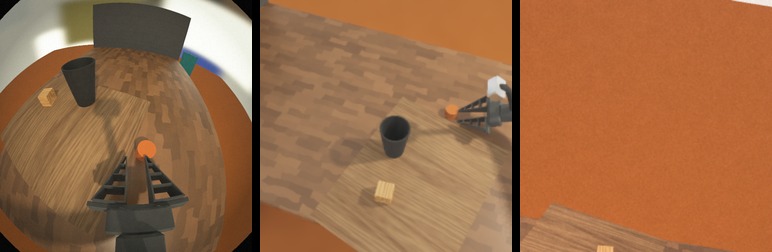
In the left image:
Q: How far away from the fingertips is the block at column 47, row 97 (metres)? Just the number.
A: 0.247
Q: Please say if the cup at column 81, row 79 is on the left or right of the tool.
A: left
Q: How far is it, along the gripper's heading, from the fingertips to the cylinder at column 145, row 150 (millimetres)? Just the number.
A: 12
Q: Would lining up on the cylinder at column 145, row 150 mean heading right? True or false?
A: true
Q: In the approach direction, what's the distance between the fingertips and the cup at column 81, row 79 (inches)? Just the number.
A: 2.7
